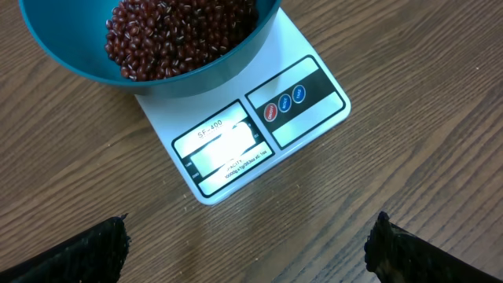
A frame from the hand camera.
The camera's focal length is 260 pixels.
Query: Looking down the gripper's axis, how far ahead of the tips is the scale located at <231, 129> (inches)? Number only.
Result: 5
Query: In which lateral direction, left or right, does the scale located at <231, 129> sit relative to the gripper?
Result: left
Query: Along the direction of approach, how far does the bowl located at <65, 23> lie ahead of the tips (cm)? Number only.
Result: 12
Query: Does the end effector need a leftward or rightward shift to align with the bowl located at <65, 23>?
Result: left
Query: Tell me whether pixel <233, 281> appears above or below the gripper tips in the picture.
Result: below
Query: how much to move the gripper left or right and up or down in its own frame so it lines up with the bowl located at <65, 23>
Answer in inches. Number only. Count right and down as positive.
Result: (-5, -3)
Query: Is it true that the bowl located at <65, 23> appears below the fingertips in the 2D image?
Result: no
